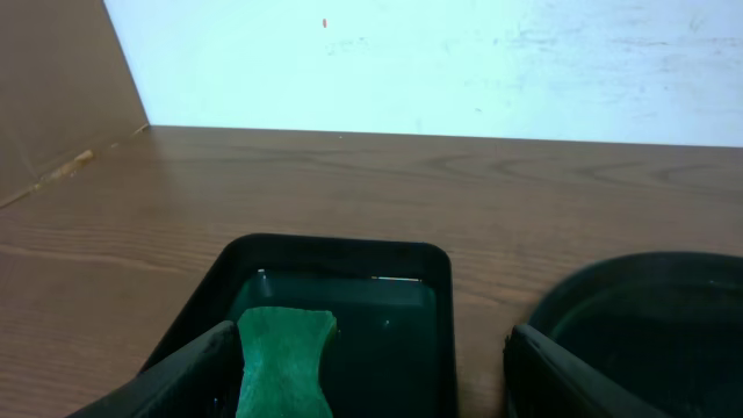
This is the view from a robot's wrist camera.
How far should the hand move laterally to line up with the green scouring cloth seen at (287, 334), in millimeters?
left: 58 mm
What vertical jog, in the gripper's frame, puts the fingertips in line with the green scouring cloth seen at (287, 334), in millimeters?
down: 114 mm
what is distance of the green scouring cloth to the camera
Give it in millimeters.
253 mm
